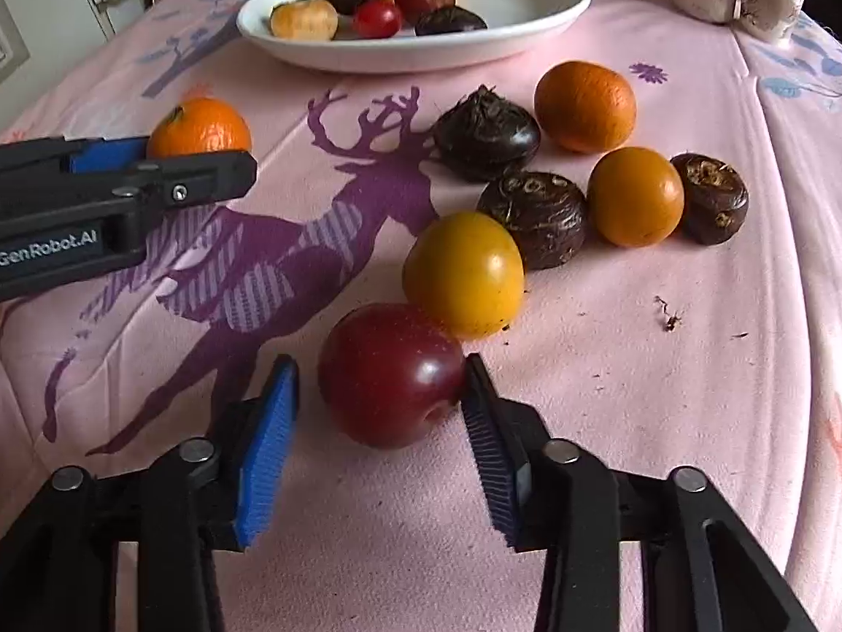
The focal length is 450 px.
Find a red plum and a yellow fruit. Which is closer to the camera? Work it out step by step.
Red plum: at (389, 376), depth ≈ 10.0 cm
Yellow fruit: at (462, 274), depth ≈ 12.2 cm
Depths: 10.0 < 12.2
Answer: red plum
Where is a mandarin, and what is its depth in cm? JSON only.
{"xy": [200, 128], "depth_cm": 15.5}
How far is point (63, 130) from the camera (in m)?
0.294
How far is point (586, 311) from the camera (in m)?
0.138
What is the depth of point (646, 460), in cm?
10.2
